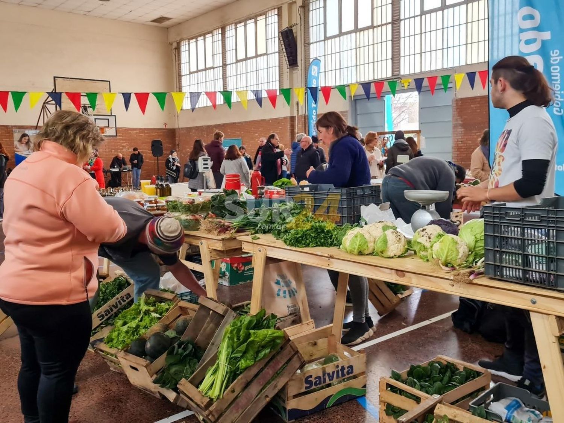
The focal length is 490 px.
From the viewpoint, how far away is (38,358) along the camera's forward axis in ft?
6.68

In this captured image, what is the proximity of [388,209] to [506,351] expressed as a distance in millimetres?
1164

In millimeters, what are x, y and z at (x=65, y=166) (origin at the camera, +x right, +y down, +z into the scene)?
(-862, -178, 1967)

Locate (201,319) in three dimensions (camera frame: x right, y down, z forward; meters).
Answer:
(-0.46, 0.61, 2.80)

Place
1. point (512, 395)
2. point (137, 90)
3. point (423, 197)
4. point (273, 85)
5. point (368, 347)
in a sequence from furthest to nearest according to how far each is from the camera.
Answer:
point (137, 90) → point (273, 85) → point (368, 347) → point (423, 197) → point (512, 395)

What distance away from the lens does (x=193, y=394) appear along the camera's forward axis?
2350 mm

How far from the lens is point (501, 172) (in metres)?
2.53

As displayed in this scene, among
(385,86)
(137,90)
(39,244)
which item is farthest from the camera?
(137,90)

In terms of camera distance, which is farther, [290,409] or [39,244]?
[290,409]

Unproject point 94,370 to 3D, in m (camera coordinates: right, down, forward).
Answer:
(-1.26, 1.06, 3.30)

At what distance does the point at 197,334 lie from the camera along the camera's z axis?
2.80 m

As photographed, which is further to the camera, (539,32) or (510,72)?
(539,32)

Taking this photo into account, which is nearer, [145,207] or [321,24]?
[145,207]

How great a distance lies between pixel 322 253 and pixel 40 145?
4.77 feet

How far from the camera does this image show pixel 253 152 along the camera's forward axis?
17.4 meters

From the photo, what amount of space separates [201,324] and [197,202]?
56.2 inches

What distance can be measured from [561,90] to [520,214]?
2.67m

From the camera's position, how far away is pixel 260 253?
3.12 m

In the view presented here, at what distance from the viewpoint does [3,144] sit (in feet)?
55.3

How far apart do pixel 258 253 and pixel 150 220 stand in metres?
0.70

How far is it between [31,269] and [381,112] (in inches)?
496

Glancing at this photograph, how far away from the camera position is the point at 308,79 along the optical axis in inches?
520

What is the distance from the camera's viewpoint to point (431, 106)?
1244 centimetres
